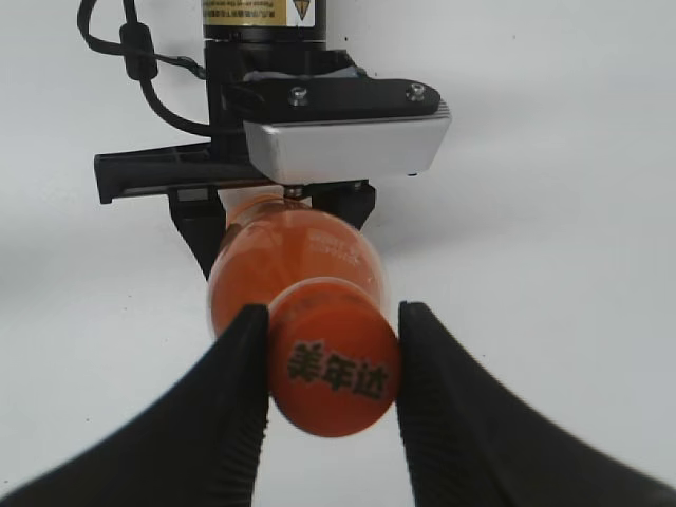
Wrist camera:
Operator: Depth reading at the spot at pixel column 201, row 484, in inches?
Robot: 2.4 in
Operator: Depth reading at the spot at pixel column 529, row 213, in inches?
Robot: 14.8 in
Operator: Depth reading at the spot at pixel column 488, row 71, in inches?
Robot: 14.2 in
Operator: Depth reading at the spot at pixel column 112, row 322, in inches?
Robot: 12.9 in
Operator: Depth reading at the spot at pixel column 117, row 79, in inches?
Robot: 12.4 in
